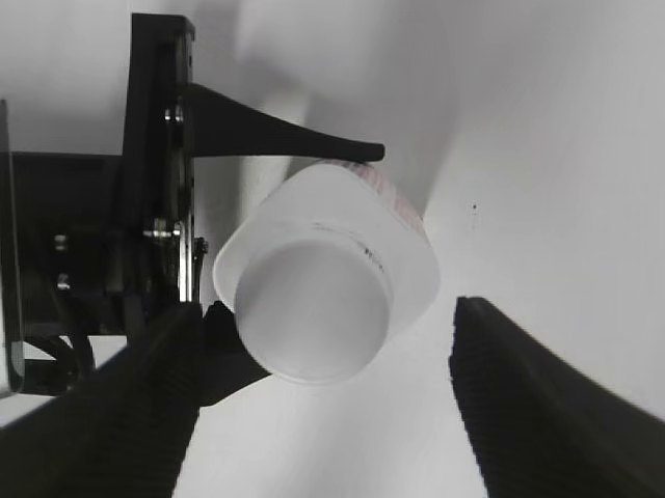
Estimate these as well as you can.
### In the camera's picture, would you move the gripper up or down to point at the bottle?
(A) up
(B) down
A

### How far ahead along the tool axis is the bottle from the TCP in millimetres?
5 millimeters

